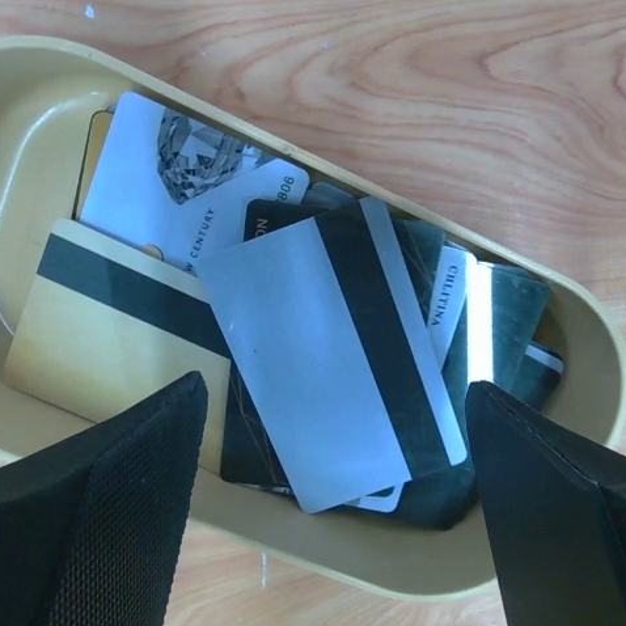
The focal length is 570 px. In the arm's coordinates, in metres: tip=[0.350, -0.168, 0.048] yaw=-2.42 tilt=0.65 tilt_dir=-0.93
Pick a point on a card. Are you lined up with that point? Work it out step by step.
Card: at (322, 326)
Going straight down, the gripper lands at: (334, 374)
Gap right in the image ≈ -0.004 m
Gap up in the image ≈ 0.014 m
Image right, in the arm's axes = (cos(yaw), sin(yaw)) = (cos(-2.42), sin(-2.42)) = (-0.751, -0.661)
Image up, in the arm's axes = (-sin(yaw), cos(yaw)) = (0.661, -0.751)
Move = gap right * image right + gap up * image up = -0.004 * (-0.751, -0.661) + 0.014 * (0.661, -0.751) = (0.012, -0.008) m
New position = tip + move = (0.350, -0.168) + (0.012, -0.008) = (0.362, -0.176) m
Distance to move = sqrt(0.012^2 + (-0.008)^2) = 0.014 m
Lined up (within 0.02 m)? 0.014 < 0.02, so yes
